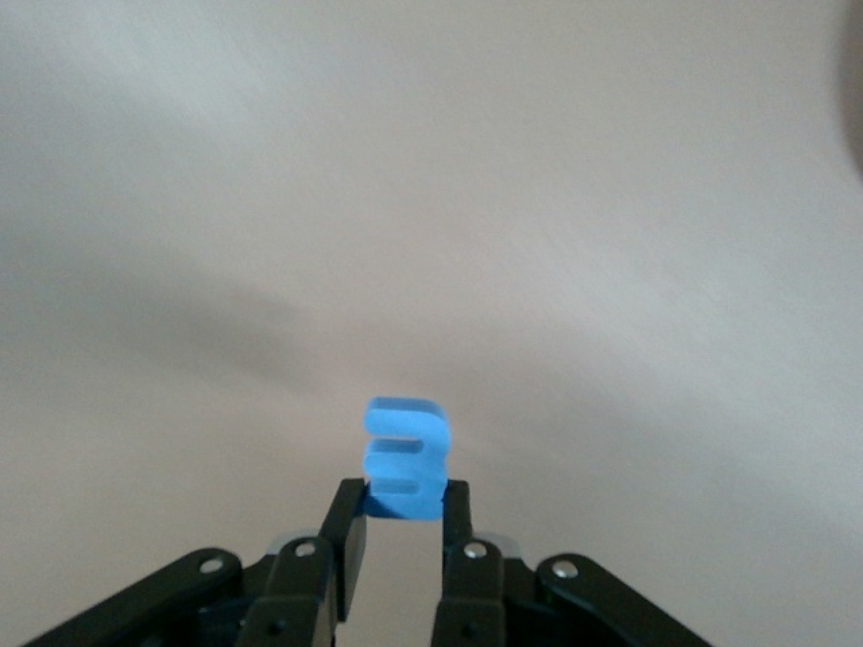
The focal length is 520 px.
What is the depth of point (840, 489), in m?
0.320
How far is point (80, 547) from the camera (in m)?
0.272
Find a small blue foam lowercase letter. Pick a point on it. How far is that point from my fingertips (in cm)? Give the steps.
Where the fingertips would meet: pixel (402, 526), depth ~ 16.4 cm
Small blue foam lowercase letter: pixel (405, 460), depth ~ 14.7 cm
Ahead = object depth - fingertip depth = 14.7 - 16.4 = -1.7 cm
Right of the fingertips ~ 0.2 cm
Down from the fingertips ~ -2.5 cm
Total distance = sqrt(ahead**2 + right**2 + down**2) = sqrt((-1.7)**2 + 0.2**2 + (-2.5)**2) = 3.0 cm
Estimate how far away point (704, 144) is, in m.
0.265
